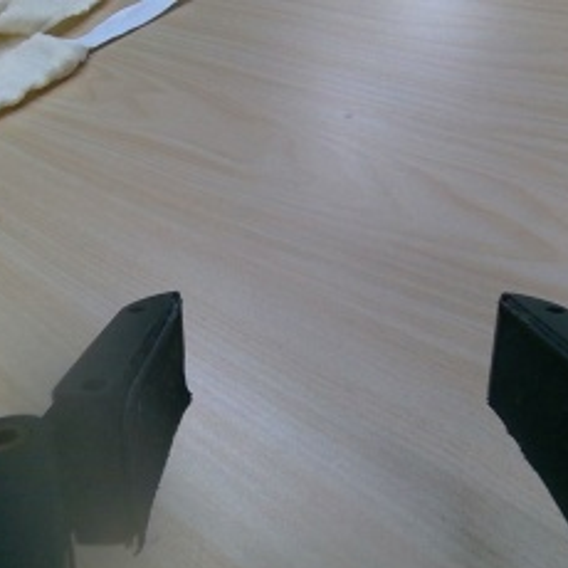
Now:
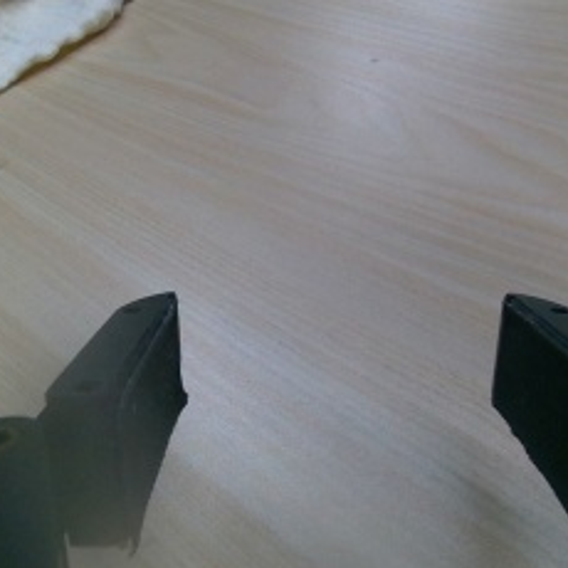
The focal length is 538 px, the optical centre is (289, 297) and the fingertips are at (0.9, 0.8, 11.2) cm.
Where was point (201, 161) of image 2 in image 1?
[179, 214]
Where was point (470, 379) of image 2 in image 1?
[438, 425]
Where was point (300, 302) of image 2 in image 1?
[278, 353]
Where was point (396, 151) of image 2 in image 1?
[369, 205]
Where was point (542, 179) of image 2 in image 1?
[504, 229]
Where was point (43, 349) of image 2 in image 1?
[33, 403]
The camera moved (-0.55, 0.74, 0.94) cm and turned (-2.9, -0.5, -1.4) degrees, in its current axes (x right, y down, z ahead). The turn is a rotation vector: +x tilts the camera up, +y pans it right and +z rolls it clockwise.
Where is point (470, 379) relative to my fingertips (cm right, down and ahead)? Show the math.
Match in image 1: (438, 425)
Lens distortion: small
Corrected for the turn = (438, 425) rotated by (2.9, 0.5, 1.4) degrees = (439, 400)
Parallax in x = 439 - 470 = -31 px
Pixels from centre = 439 - 289 = 150 px
Depth = (focal length * move right - pixels from centre * move ahead) / parallax = (538 * (-0.55) - 150 * 0.94) / (-31) = (-295.9 - 141) / (-31) = -436.9 / (-31) = 14.1 cm
Right of the camera = (x - centre x) * depth / focal length = (470 - 289) * 14.1 / 538 = 4.7 cm
Down from the camera = (y - centre y) * depth / focal length = (379 - 297) * 14.1 / 538 = 2.1 cm
Offset = (right, down, depth) - fingertips = (4.7, 2.1, 14.1) - (0.9, 0.8, 11.2) = (3.8, 1.3, 2.9) cm
Would closing now pinch that exact spot? no
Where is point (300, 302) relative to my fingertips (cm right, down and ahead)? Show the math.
Match in image 1: (278, 353)
Lens distortion: small
Corrected for the turn = (278, 353) rotated by (2.9, 0.5, 1.4) degrees = (282, 325)
Parallax in y = 325 - 302 = 23 px
Pixels from centre = 325 - 297 = 28 px
Depth = (focal length * move down - pixels from centre * move ahead) / parallax = (538 * 0.74 - 28 * 0.94) / 23 = (398.12 - 26.32) / 23 = 371.8 / 23 = 16.2 cm
Right of the camera = (x - centre x) * depth / focal length = (300 - 289) * 16.2 / 538 = 0.3 cm
Down from the camera = (y - centre y) * depth / focal length = (302 - 297) * 16.2 / 538 = 0.2 cm
Offset = (right, down, depth) - fingertips = (0.3, 0.2, 16.2) - (0.9, 0.8, 11.2) = (-0.6, -0.6, 5.0) cm
Would closing now pinch that exact spot? no
